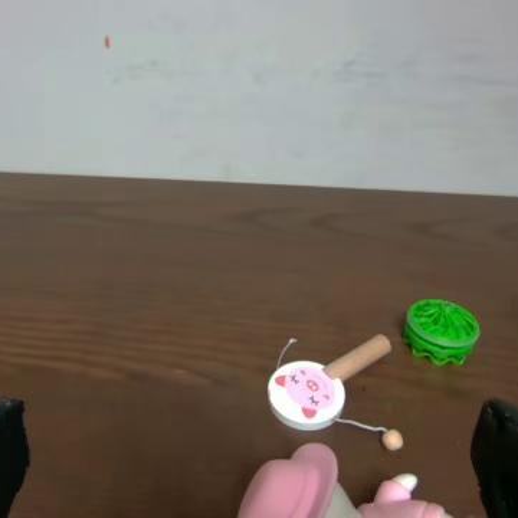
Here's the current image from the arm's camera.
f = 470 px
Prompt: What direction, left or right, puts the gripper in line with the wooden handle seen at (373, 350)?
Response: right

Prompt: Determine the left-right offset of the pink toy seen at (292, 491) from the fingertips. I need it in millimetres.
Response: 21 right

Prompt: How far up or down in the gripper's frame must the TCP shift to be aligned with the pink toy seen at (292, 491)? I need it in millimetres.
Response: 106 down

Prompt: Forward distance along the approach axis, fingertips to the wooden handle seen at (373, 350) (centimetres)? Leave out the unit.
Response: 20.3

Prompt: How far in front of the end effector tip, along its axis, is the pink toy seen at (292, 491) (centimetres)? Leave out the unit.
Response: 6.6

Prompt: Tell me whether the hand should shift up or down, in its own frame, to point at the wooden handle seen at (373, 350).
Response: down

